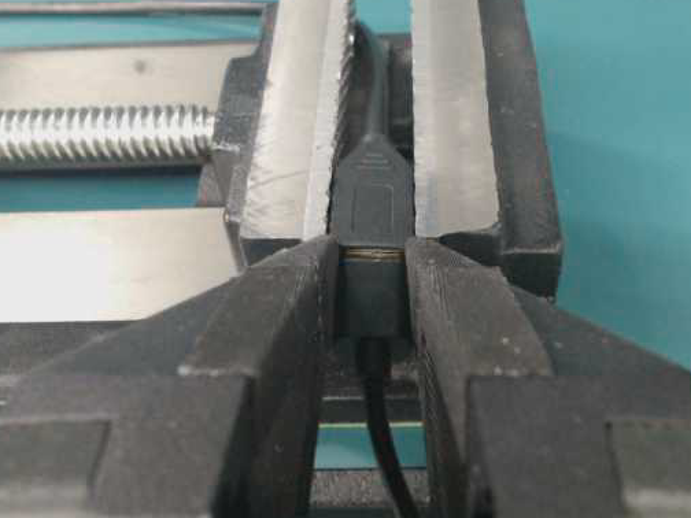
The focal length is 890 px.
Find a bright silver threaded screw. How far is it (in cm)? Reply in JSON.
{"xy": [158, 134], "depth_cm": 23.7}
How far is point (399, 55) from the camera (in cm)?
28.9
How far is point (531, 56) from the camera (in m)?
0.241
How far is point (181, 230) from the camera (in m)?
0.232
